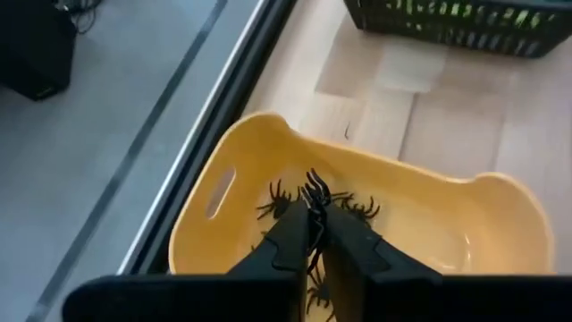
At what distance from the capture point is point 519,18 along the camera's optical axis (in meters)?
0.162

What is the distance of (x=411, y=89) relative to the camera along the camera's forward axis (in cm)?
20.8

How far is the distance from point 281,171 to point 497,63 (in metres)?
0.166

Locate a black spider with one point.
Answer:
(315, 190)

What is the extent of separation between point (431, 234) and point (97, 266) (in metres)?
1.476

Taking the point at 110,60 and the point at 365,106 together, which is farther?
the point at 110,60

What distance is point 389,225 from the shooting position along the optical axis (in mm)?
173

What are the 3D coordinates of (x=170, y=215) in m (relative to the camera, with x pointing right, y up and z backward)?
(-0.084, -0.037, -0.206)

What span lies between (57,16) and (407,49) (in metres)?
2.517

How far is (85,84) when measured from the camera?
1759mm

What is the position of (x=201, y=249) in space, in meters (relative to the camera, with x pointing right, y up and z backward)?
(-0.049, -0.048, -0.161)

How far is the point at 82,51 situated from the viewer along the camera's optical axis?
190.6 cm

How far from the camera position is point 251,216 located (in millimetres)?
196

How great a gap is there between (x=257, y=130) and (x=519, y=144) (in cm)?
15.8

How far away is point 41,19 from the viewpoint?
178.6cm

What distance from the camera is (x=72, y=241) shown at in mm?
1343

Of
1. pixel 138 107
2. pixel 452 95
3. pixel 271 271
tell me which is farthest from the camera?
pixel 138 107

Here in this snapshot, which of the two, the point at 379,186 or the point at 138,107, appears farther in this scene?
the point at 138,107
